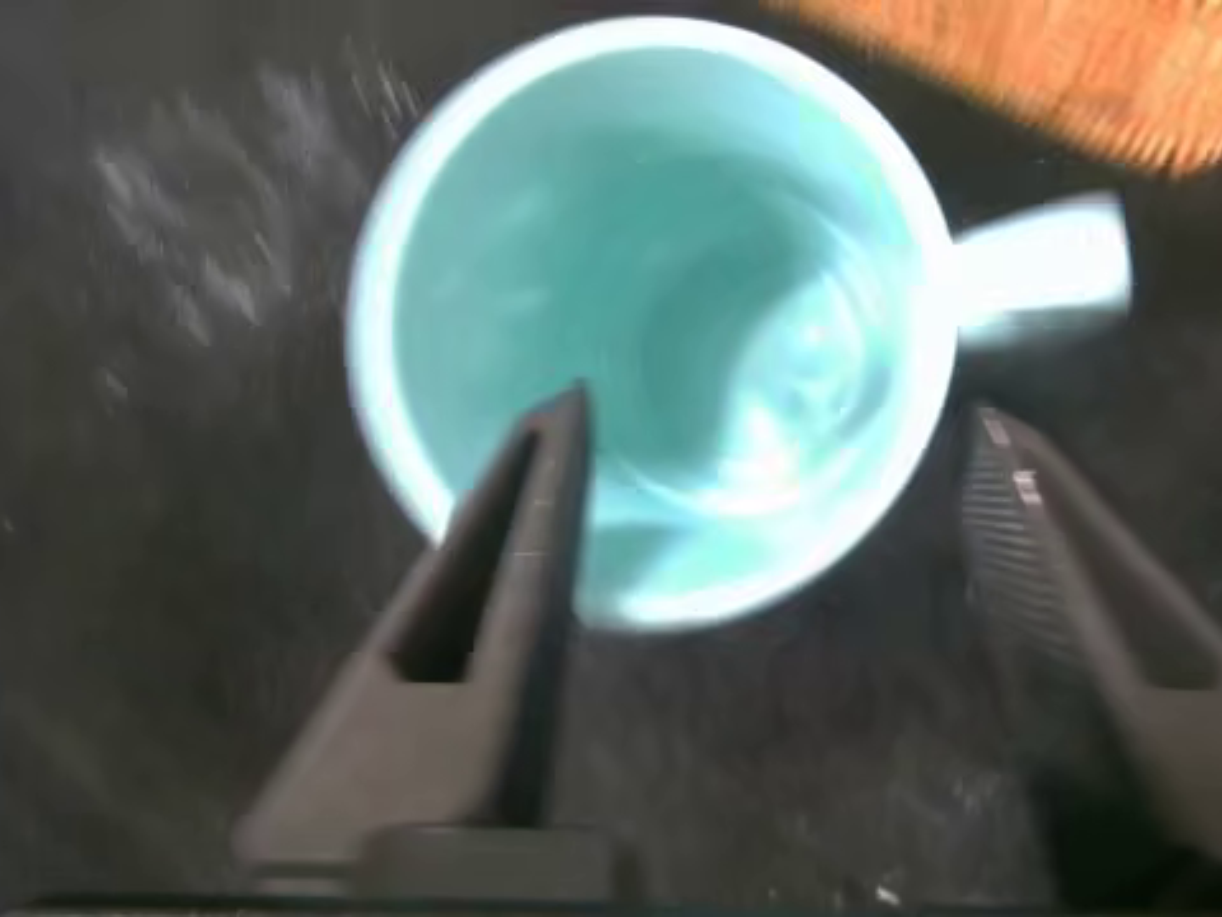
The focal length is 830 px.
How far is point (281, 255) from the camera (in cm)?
23.1
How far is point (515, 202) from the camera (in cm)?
12.4
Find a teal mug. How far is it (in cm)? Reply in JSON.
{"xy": [658, 230], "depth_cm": 15.1}
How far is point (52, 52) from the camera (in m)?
0.251
